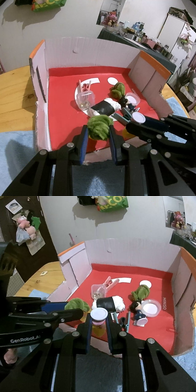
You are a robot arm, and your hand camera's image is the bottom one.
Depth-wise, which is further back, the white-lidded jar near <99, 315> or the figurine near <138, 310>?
figurine
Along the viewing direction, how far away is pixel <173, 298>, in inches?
6.6
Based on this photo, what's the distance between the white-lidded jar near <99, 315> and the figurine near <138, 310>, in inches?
3.4
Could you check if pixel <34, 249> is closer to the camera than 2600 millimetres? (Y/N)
Y.
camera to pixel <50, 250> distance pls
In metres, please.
1.376
